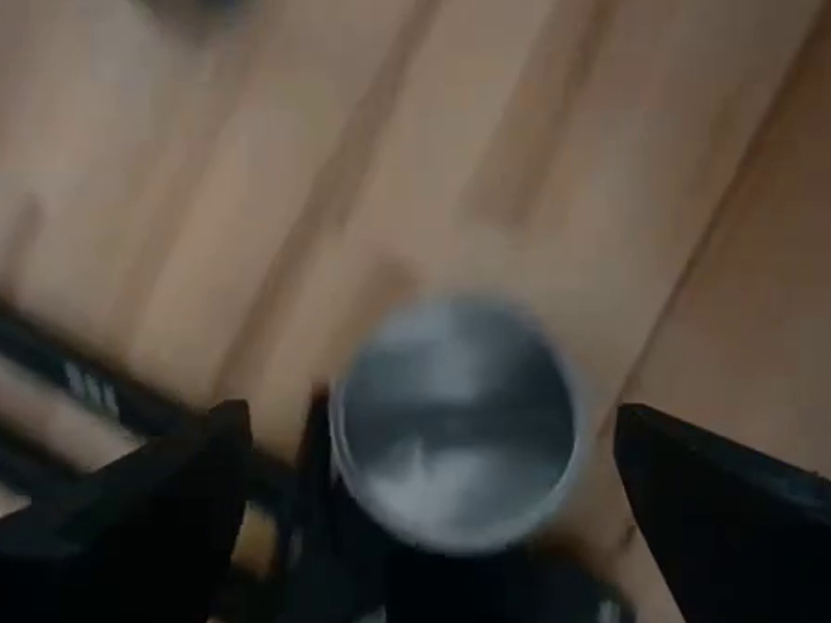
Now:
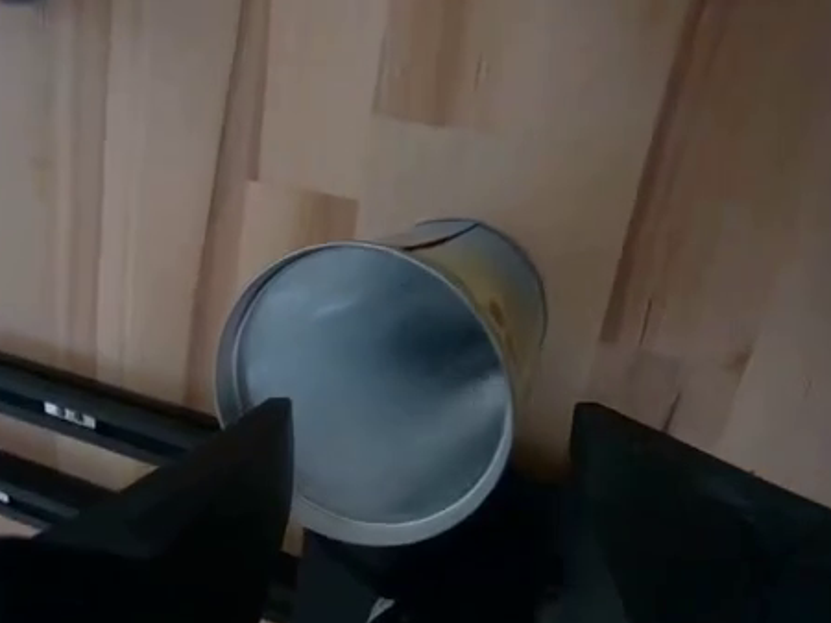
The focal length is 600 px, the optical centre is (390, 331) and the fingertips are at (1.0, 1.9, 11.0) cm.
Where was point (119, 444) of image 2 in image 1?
[117, 427]
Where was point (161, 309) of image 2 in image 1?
[213, 317]
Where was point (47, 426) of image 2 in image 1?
[50, 394]
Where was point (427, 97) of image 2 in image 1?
[508, 203]
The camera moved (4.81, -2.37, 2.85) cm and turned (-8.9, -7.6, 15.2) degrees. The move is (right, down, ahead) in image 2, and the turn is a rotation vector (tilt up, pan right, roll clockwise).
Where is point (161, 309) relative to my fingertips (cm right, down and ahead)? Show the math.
In image 1: (213, 317)
Lens distortion: small
With the camera's turn undone = (213, 317) rotated by (8.9, 7.6, -15.2) degrees = (285, 261)
Parallax in x = 285 - 161 = 124 px
Pixels from centre = 285 - 390 = -105 px
Depth = (focal length * move right - pixels from centre * move ahead) / parallax = (600 * 4.81 - (-105) * 2.85) / 124 = (2886 - (-299.25)) / 124 = 3185.25 / 124 = 25.7 cm
Right of the camera = (x - centre x) * depth / focal length = (161 - 390) * 25.7 / 600 = -9.8 cm
Down from the camera = (y - centre y) * depth / focal length = (309 - 331) * 25.7 / 600 = -0.9 cm
From the fingertips = (right, down, depth) - fingertips = (-9.8, -0.9, 25.7) - (1.0, 1.9, 11.0) = (-10.8, -2.8, 14.7) cm
Between the fingers? no
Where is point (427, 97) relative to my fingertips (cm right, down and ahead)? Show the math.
In image 1: (508, 203)
Lens distortion: small
With the camera's turn undone = (508, 203) rotated by (8.9, 7.6, -15.2) degrees = (546, 56)
Parallax in x = 546 - 427 = 119 px
Pixels from centre = 546 - 390 = 156 px
Depth = (focal length * move right - pixels from centre * move ahead) / parallax = (600 * 4.81 - 156 * 2.85) / 119 = (2886 - 444.6) / 119 = 2441.4 / 119 = 20.5 cm
Right of the camera = (x - centre x) * depth / focal length = (427 - 390) * 20.5 / 600 = 1.3 cm
Down from the camera = (y - centre y) * depth / focal length = (97 - 331) * 20.5 / 600 = -8.0 cm
From the fingertips = (right, down, depth) - fingertips = (1.3, -8.0, 20.5) - (1.0, 1.9, 11.0) = (0.3, -9.9, 9.5) cm
Between the fingers? no
